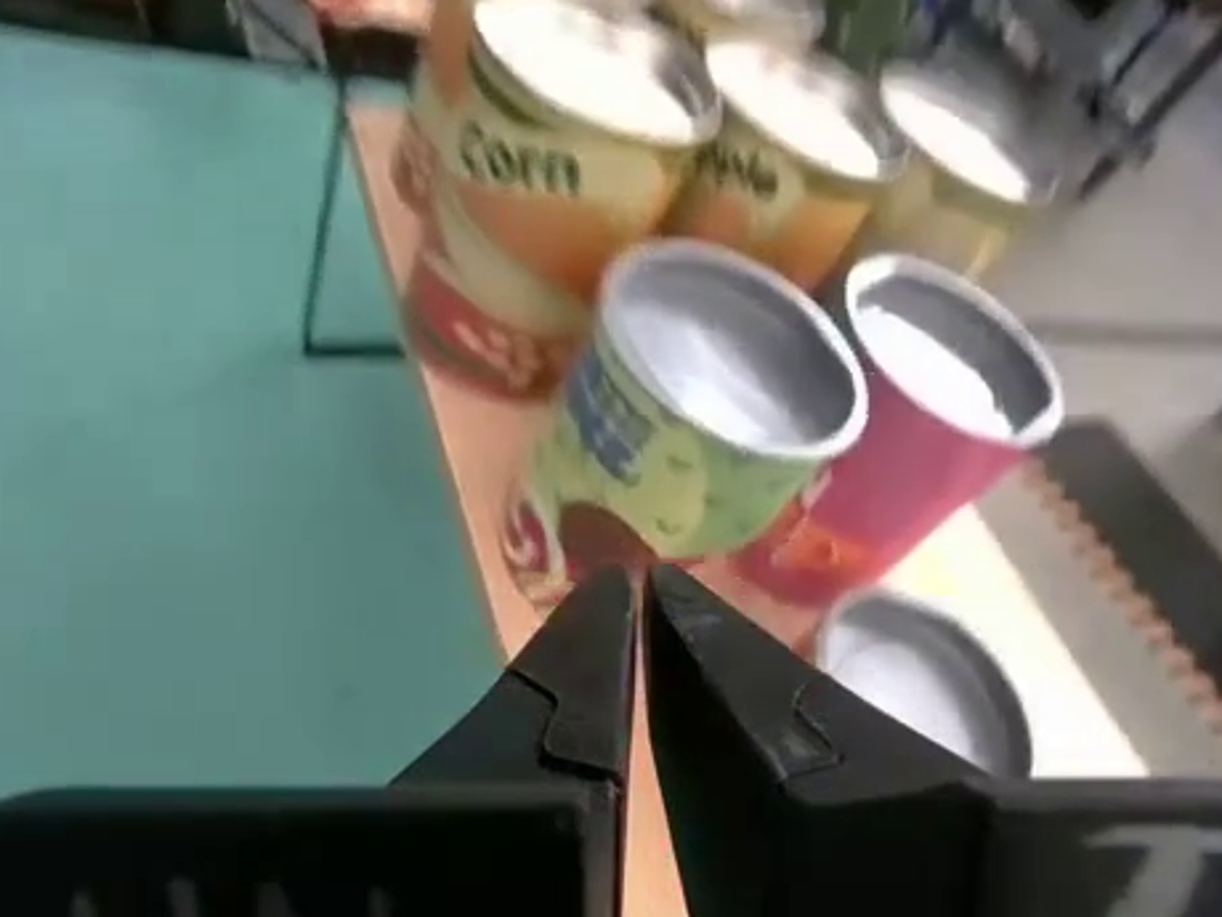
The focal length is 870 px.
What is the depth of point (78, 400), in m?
0.386
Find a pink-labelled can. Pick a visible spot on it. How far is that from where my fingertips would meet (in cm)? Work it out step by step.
Where the fingertips would meet: at (655, 608), depth ≈ 10.9 cm
Pink-labelled can: at (962, 384), depth ≈ 23.0 cm
Ahead = object depth - fingertip depth = 23.0 - 10.9 = 12.1 cm
Right of the fingertips ≈ 9.4 cm
Down from the fingertips ≈ -3.9 cm
Total distance = √(ahead² + right² + down²) = √(12.1² + 9.4² + (-3.9)²) = 15.8 cm
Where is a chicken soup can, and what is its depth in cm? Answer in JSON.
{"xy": [976, 187], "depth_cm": 26.6}
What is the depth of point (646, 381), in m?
0.176
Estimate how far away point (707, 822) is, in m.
0.074
